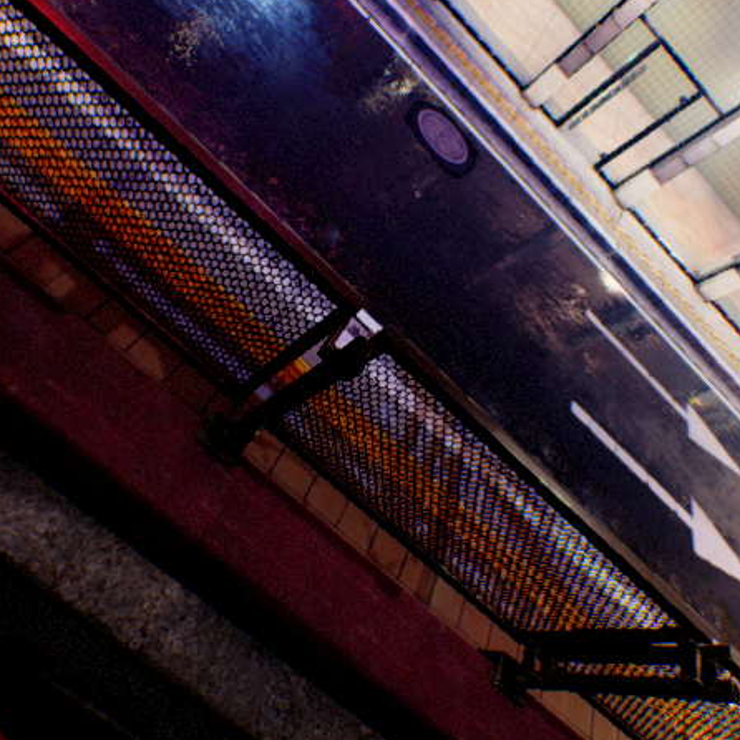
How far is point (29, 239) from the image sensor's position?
11.8ft

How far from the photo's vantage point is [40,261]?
3.61 metres

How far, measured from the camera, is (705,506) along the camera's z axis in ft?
28.2

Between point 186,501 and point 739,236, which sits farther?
point 739,236

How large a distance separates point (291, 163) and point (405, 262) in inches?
70.5

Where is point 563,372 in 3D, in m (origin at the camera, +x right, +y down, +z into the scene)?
(2.71, -0.01, 7.62)

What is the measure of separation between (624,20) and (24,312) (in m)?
10.5

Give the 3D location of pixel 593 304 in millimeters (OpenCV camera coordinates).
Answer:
(3760, -1154, 9015)

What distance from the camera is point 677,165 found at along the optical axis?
10.1 m

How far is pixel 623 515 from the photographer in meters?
7.17

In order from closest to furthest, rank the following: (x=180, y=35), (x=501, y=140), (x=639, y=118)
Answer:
(x=180, y=35), (x=501, y=140), (x=639, y=118)

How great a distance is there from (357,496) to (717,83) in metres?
17.9

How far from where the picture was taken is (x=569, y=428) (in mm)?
7183

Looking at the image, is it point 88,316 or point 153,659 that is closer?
point 153,659

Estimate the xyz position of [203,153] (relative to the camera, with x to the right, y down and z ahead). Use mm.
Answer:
(-625, -812, 1884)

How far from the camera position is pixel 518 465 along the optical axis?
236cm

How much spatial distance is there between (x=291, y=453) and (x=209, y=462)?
1.50 m

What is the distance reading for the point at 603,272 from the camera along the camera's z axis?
977 centimetres

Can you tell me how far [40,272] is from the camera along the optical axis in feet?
11.8

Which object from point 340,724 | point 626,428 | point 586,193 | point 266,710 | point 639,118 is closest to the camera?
point 266,710

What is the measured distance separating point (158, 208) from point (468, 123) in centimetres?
645

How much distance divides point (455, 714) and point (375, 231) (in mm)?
4734

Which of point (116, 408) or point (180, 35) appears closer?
point (116, 408)
